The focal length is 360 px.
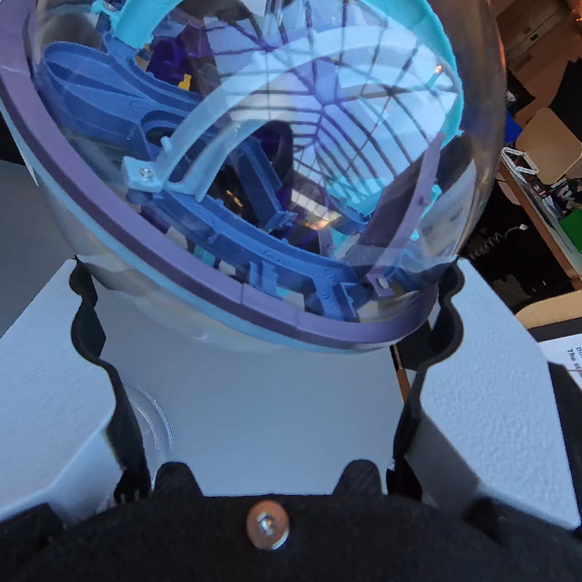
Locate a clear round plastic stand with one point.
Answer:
(149,424)

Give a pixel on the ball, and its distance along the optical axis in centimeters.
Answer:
[262,127], 8.5 centimeters

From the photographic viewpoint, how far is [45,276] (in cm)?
25.6

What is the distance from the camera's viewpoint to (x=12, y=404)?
2.74 inches

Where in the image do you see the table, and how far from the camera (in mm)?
(310, 425), 344 mm

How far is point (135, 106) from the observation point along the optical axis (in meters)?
0.081

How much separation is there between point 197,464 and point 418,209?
243 millimetres

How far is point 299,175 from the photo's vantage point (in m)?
0.089

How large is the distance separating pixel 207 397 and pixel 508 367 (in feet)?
0.818

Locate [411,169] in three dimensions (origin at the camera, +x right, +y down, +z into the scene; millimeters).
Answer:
(31, -32, 95)

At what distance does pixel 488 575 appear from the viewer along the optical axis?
4.9 cm

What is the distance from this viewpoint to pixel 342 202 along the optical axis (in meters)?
0.093

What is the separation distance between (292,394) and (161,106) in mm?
302

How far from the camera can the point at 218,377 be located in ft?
1.008

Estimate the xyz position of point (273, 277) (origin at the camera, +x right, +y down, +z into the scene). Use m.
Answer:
(-0.005, -0.004, 0.088)

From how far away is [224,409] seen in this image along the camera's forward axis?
29.8cm

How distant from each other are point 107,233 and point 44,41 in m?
0.051
